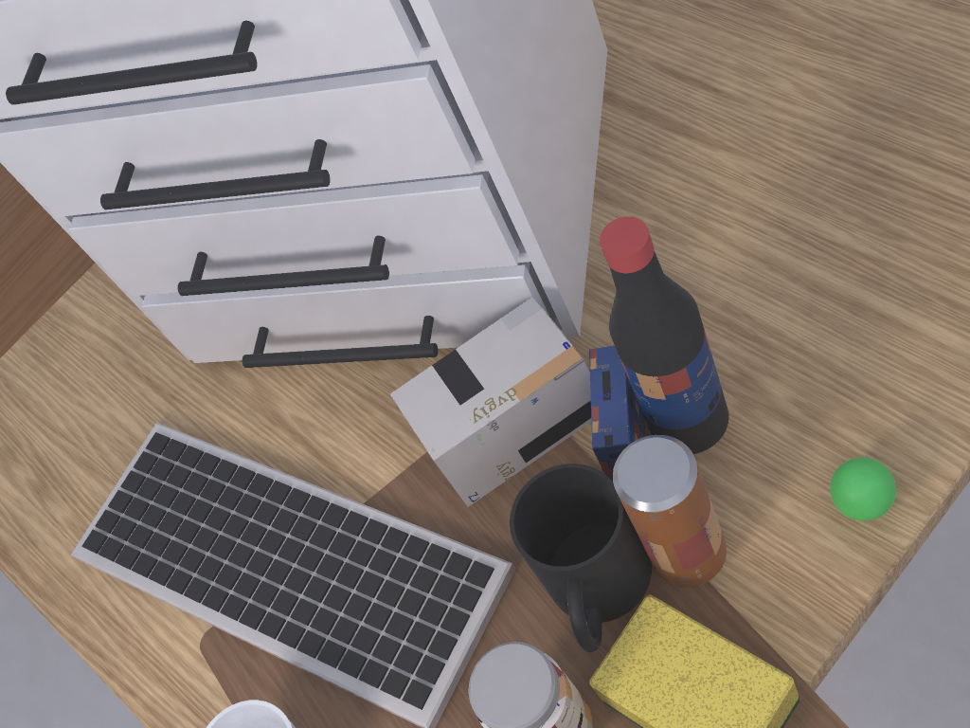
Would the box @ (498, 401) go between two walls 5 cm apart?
Nope

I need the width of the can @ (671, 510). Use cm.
5.1

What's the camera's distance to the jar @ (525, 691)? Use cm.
77.4

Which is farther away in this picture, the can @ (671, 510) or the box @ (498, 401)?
box

